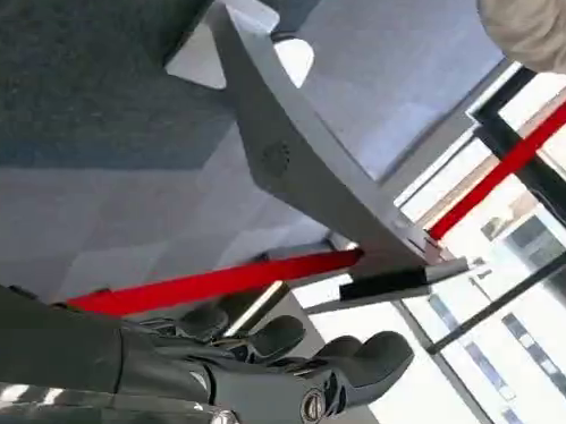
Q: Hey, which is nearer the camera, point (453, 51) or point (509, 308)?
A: It looks like point (453, 51) is nearer.
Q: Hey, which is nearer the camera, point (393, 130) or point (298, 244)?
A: It looks like point (393, 130) is nearer.
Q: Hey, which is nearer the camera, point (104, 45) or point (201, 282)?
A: It looks like point (201, 282) is nearer.
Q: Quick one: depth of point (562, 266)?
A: Roughly 319 centimetres.
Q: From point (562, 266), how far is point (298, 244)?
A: roughly 173 centimetres
